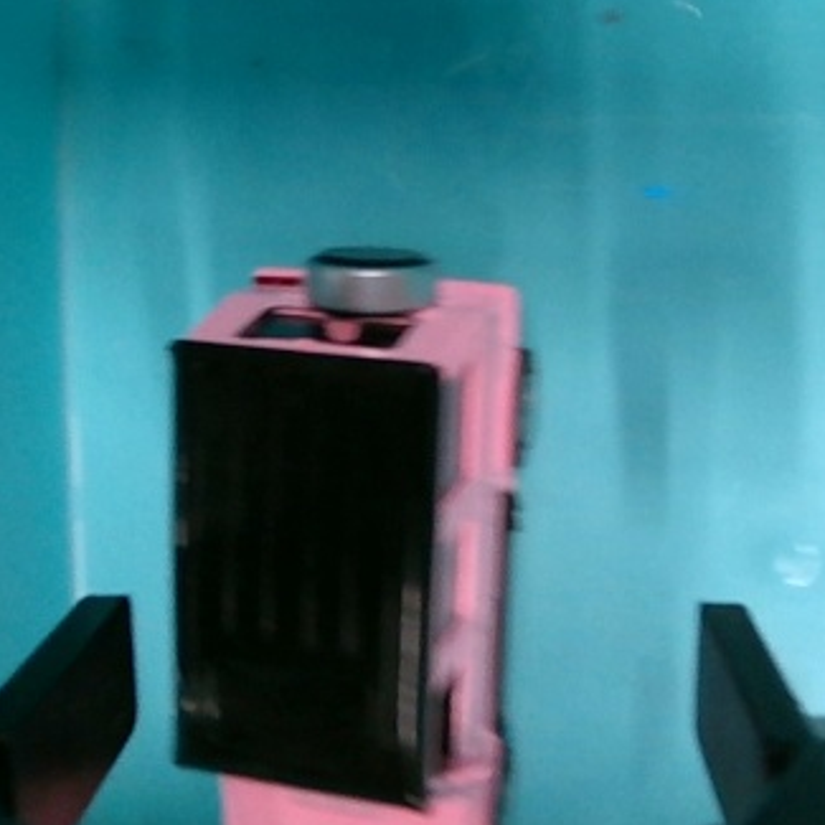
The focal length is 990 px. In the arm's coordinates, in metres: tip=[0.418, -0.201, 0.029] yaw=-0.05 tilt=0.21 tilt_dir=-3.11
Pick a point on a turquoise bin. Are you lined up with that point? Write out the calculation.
Turquoise bin: at (813, 19)
Going straight down, the gripper lands at: (423, 628)
Gap right in the picture ~ 0.064 m
Gap up in the picture ~ 0.102 m
Picture right, in the arm's axes = (cos(yaw), sin(yaw)) = (cos(-0.05), sin(-0.05)) = (0.999, -0.050)
Picture up, in the arm's axes = (-sin(yaw), cos(yaw)) = (0.050, 0.999)
Move = gap right * picture right + gap up * picture up = 0.064 * (0.999, -0.050) + 0.102 * (0.050, 0.999) = (0.069, 0.099) m
Goal = tip + move = (0.418, -0.201) + (0.069, 0.099) = (0.487, -0.102) m
Length of the move = sqrt(0.069**2 + 0.099**2) = 0.121 m
Lined up (within 0.02 m)? 0.121 >= 0.02, so no
